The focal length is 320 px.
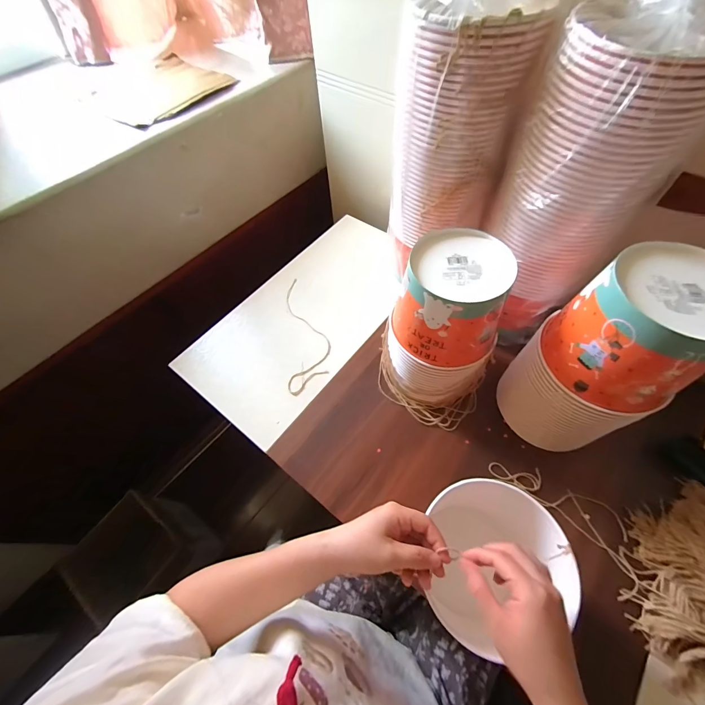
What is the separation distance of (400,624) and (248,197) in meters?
1.11

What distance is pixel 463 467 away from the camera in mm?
532

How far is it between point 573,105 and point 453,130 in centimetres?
14.1

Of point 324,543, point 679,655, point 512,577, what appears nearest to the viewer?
point 512,577

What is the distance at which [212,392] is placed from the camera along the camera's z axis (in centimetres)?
61.9

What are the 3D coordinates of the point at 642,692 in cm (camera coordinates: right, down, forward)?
(35.4, 41.6, 39.5)

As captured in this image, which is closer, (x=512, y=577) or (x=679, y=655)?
(x=512, y=577)

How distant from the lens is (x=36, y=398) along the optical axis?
2.498ft

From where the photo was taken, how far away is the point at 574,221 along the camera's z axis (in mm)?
393

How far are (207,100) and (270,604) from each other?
104.8 cm

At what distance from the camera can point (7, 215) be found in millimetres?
532

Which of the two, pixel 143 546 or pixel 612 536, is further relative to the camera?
pixel 143 546

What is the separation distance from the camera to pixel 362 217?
1035 mm

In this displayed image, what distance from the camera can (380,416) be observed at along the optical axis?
57.9 cm

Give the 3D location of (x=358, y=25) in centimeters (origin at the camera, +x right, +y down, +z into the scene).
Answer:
(1.3, -71.8, 71.0)

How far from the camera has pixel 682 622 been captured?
399 millimetres

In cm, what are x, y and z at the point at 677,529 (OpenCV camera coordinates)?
(44.9, 24.6, 44.8)

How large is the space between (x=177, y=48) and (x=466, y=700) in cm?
205.8

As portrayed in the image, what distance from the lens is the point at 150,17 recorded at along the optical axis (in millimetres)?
1010

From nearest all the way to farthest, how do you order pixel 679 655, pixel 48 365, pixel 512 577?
pixel 512 577, pixel 679 655, pixel 48 365

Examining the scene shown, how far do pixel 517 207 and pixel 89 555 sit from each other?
4.580 ft

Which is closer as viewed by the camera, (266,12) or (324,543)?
(324,543)

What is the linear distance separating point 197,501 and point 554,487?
1.16 meters
